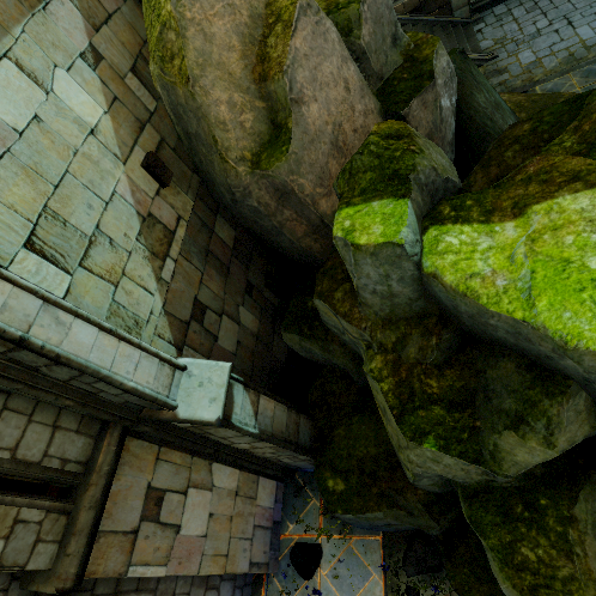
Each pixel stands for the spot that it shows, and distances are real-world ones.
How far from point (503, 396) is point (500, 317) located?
3.27 ft

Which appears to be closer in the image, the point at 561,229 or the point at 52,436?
the point at 561,229

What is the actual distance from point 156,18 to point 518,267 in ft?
19.0

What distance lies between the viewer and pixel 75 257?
4972mm

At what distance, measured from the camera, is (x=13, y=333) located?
3.44 m

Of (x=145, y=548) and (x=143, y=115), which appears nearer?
(x=145, y=548)

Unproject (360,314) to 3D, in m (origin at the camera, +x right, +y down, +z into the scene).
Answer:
(0.87, 0.22, 5.21)

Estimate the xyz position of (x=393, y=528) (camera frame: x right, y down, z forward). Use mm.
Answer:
(1569, 3762, 6213)

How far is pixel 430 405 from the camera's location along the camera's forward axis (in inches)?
181

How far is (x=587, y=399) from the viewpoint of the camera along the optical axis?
11.8ft

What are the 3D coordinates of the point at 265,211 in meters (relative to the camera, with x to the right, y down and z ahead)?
(-0.49, -1.34, 5.93)

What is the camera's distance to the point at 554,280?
329 cm

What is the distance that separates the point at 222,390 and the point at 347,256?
2383mm

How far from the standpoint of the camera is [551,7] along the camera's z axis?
16139 millimetres

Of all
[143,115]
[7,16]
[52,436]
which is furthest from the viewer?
[143,115]

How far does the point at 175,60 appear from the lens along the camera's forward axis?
5.33 metres

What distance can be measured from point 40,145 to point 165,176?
1.96 meters

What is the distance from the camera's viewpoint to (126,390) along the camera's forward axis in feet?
14.2

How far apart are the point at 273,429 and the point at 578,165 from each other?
5.18 metres

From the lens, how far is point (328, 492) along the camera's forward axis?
6.11 meters

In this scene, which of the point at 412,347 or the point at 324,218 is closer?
the point at 412,347

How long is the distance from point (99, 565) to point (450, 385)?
4.50 m

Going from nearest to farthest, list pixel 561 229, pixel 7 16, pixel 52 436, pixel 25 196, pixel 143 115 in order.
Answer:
pixel 561 229, pixel 52 436, pixel 25 196, pixel 7 16, pixel 143 115
